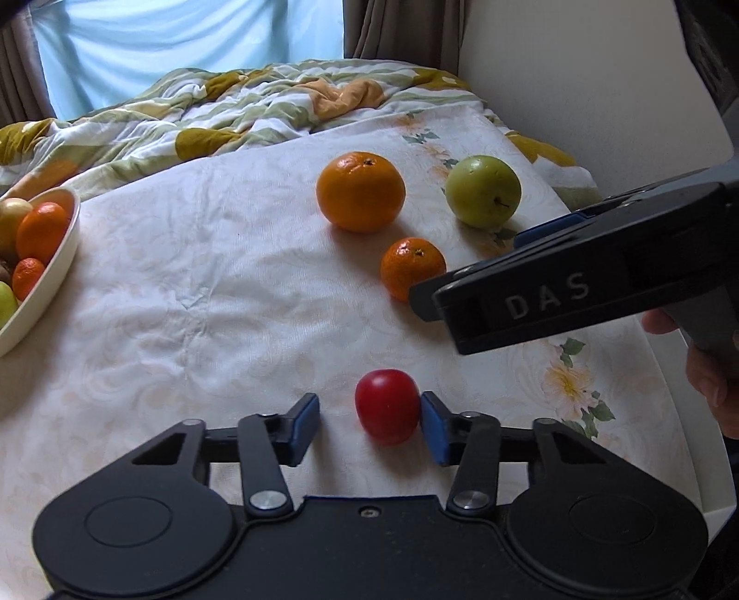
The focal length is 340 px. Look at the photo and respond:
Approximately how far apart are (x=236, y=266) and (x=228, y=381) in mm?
77

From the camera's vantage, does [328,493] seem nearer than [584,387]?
Yes

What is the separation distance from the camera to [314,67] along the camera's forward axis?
0.871 m

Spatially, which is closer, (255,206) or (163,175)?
(255,206)

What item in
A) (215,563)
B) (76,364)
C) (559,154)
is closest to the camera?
(215,563)

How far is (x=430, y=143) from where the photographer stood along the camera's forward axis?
0.299 metres

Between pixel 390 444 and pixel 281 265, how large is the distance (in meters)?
0.124

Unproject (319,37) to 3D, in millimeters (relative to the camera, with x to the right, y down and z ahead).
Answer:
(-202, -1164, 1032)

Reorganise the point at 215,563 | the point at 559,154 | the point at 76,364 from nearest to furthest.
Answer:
the point at 215,563, the point at 76,364, the point at 559,154

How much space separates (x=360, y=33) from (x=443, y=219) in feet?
4.077

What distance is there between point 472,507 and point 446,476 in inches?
3.79

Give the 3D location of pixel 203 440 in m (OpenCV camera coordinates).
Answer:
(-0.048, 0.034, 0.088)

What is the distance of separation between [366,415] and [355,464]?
0.026 meters

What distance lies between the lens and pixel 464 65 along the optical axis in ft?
3.211

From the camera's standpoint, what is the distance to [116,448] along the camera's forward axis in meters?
0.140

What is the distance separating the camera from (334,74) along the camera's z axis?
83.8cm

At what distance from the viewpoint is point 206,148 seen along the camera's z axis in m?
0.556

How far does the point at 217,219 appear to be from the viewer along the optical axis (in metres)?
0.228

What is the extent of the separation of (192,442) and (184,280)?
14.9 centimetres

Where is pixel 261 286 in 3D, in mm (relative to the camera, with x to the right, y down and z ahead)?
(-64, -22, 197)

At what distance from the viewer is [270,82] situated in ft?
2.550

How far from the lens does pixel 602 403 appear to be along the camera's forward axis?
0.533 feet
